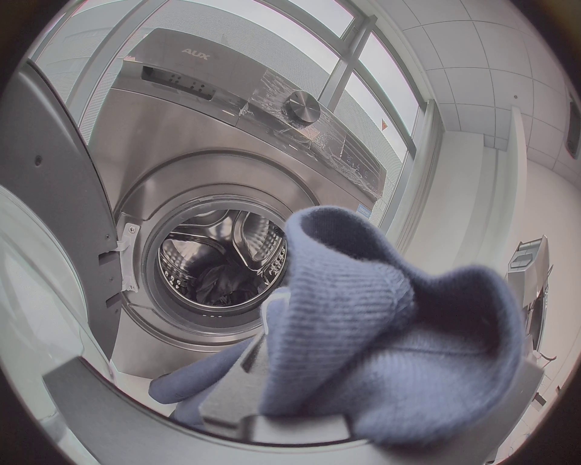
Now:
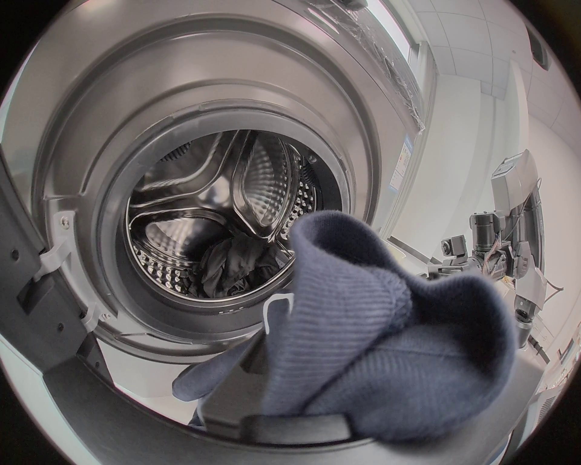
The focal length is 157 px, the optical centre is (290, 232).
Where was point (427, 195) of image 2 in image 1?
[426, 249]
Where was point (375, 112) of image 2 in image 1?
[322, 194]
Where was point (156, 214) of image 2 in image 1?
[173, 234]
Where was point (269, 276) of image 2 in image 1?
[248, 298]
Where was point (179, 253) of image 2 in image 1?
[183, 268]
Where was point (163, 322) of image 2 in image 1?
[165, 304]
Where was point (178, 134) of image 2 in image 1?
[201, 208]
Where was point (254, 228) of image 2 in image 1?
[246, 260]
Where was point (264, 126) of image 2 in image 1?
[242, 208]
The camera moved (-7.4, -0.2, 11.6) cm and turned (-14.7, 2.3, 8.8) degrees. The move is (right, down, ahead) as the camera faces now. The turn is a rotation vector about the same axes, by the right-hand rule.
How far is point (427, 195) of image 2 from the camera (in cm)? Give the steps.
In image 1: (426, 249)
Lens distortion: too large to triangulate
Depth by eye ≈ 170.8 cm
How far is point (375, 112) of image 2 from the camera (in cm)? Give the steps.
In image 1: (322, 194)
Lens distortion: too large to triangulate
Depth by eye ≈ 15.3 cm
